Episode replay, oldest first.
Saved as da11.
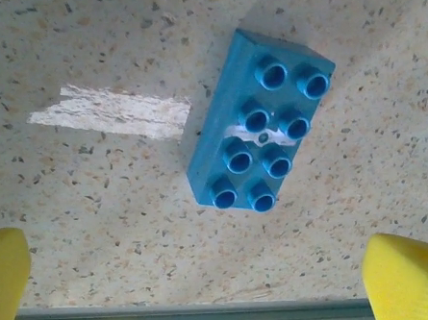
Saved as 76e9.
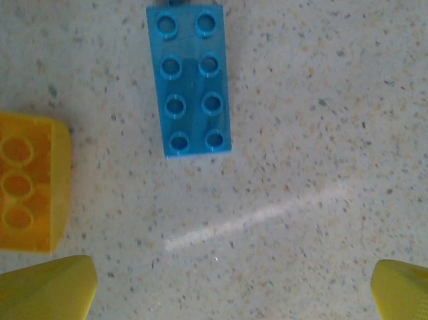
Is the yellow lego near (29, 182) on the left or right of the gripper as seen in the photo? left
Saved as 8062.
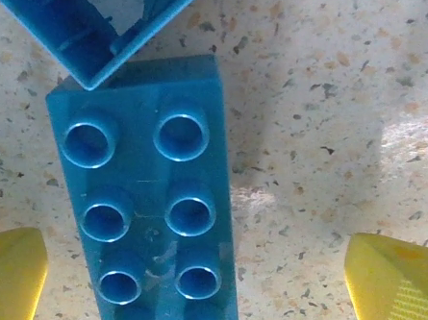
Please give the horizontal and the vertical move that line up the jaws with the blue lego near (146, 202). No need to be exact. 0 inches left and 1 inch up
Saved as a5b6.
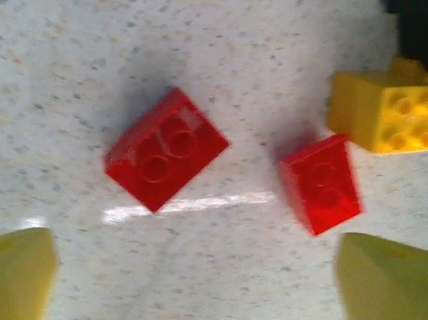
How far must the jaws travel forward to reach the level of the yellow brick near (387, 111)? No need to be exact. 3 inches
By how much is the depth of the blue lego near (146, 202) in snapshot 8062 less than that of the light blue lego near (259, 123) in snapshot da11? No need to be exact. 2 inches
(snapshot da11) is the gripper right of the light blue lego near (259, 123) nope
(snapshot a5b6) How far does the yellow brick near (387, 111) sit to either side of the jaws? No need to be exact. 3 inches right
